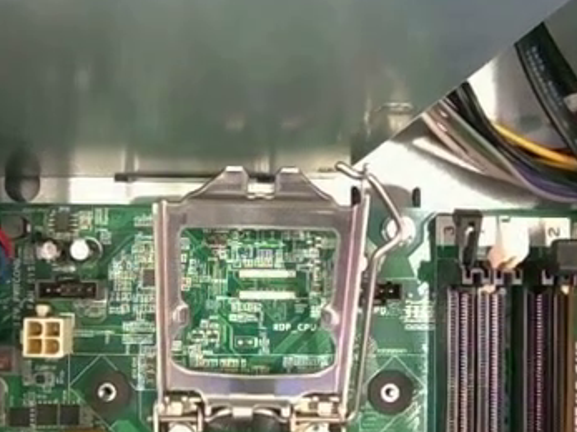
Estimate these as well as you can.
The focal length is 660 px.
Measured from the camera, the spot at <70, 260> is 6.5 inches away.
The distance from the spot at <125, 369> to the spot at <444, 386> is 3.4 inches.
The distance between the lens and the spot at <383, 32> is 3.2 inches.
